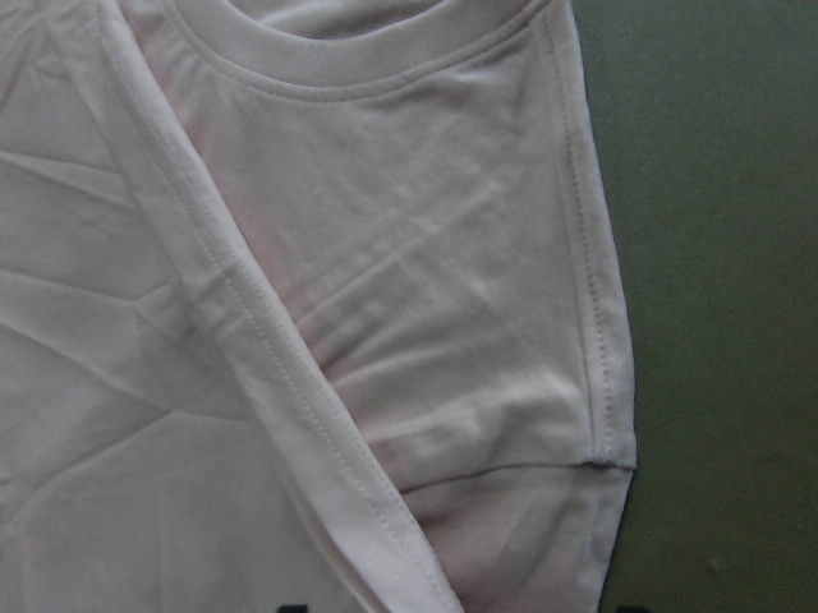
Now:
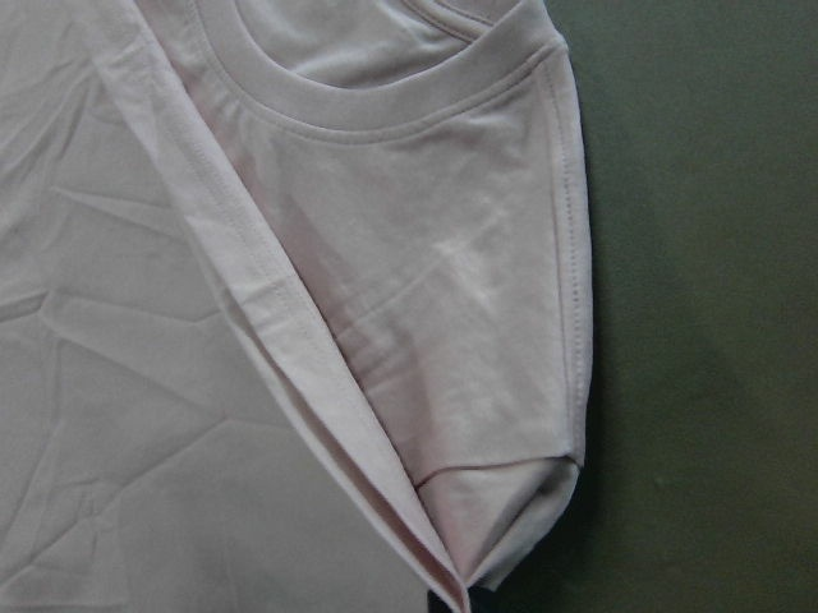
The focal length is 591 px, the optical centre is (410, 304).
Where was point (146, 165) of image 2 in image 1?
[89, 123]
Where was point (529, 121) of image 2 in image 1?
[525, 79]
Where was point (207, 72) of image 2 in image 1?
[164, 21]
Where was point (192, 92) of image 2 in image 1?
[145, 45]
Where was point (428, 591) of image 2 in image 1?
out of view
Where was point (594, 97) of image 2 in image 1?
[600, 53]
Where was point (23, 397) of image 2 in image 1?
out of view
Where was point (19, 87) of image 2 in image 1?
out of view
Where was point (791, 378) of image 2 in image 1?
out of view
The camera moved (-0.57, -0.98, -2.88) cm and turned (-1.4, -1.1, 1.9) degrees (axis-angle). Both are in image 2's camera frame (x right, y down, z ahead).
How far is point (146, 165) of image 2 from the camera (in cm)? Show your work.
Match in image 1: (89, 123)
Lens distortion: small
Without the rotation = (89, 123) rotated by (1.4, 1.1, -1.9) degrees = (95, 120)
Shift in x = 95 - 146 = -51 px
Pixels from centre = 95 - 410 = -315 px
Depth = (focal length * move right - pixels from centre * move ahead) / shift = (591 * (-0.57) - (-315) * (-2.88)) / (-51) = (-336.87 - 907.2) / (-51) = -1244.07 / (-51) = 24.4 cm
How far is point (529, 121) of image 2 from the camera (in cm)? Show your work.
Match in image 1: (525, 79)
Lens distortion: small
Without the rotation = (525, 79) rotated by (1.4, 1.1, -1.9) degrees = (530, 57)
Shift in y = 57 - 121 = -64 px
Pixels from centre = 57 - 304 = -247 px
Depth = (focal length * move down - pixels from centre * move ahead) / shift = (591 * (-0.98) - (-247) * (-2.88)) / (-64) = (-579.18 - 711.36) / (-64) = -1290.54 / (-64) = 20.2 cm
